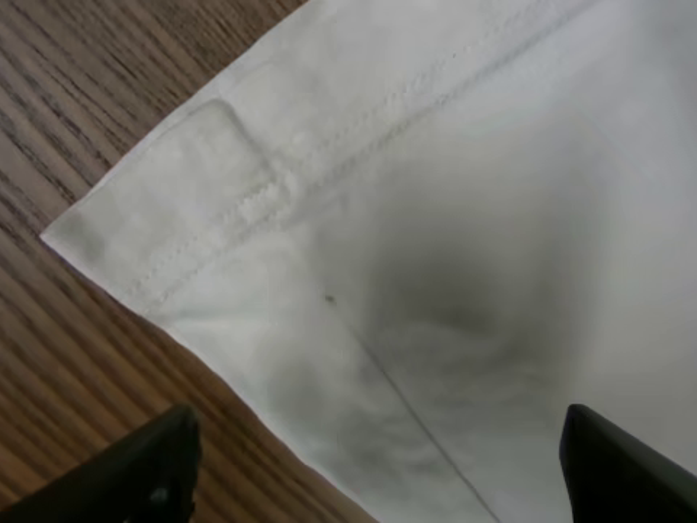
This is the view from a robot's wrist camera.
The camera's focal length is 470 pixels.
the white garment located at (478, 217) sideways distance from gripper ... 0.02 meters right
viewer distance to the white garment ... 0.11 meters
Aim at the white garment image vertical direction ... up
